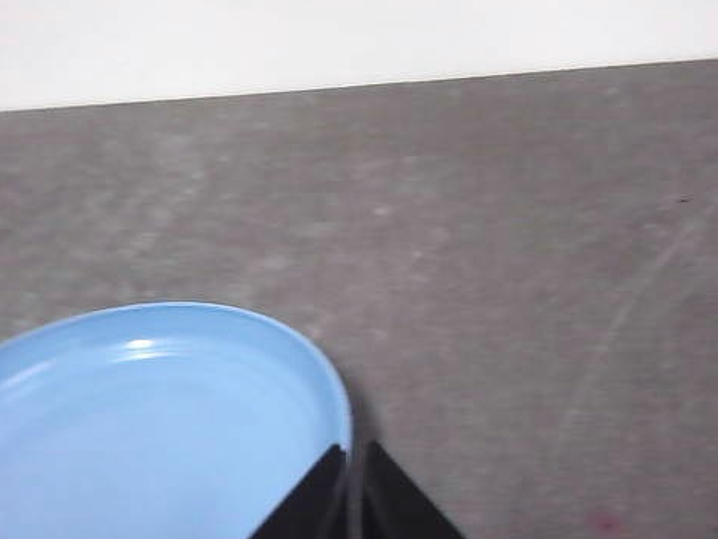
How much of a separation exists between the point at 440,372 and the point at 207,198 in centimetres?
26.4

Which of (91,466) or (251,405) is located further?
(251,405)

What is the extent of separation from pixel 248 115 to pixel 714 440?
0.507 m

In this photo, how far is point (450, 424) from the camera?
0.948 feet

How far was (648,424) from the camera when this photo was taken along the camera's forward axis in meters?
0.277

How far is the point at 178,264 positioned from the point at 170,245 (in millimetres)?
28

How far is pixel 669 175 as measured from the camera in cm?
46.8

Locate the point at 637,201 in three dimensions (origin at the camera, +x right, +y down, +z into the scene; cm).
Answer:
(17.5, -4.3, 44.0)

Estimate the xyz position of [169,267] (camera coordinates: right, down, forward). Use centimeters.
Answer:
(-11.8, -0.1, 42.9)

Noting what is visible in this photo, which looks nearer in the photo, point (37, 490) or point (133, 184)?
point (37, 490)

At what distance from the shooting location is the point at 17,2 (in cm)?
68.5

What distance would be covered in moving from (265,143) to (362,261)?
0.741 feet

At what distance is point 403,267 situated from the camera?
0.403 meters

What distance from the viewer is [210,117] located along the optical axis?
0.672m

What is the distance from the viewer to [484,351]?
32.8 centimetres

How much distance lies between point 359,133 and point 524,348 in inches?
12.43

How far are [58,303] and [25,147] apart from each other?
0.306 metres

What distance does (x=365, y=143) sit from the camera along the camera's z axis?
0.573m

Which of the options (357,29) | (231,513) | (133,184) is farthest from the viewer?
(357,29)

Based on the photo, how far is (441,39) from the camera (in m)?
0.674

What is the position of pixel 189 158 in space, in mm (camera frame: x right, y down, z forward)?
(-142, -93, 581)

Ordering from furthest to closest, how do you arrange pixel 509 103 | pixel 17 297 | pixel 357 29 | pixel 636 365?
pixel 357 29
pixel 509 103
pixel 17 297
pixel 636 365

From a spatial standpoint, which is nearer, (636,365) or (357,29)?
(636,365)
